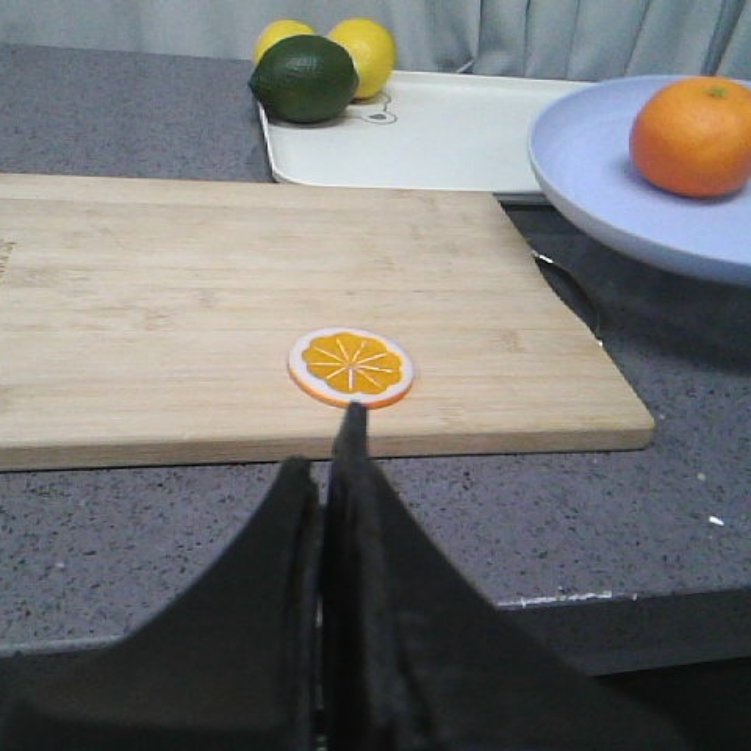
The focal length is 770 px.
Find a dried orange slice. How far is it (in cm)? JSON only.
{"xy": [341, 366], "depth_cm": 34.9}
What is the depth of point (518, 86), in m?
0.77
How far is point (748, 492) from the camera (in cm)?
34.0
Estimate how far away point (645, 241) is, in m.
0.37
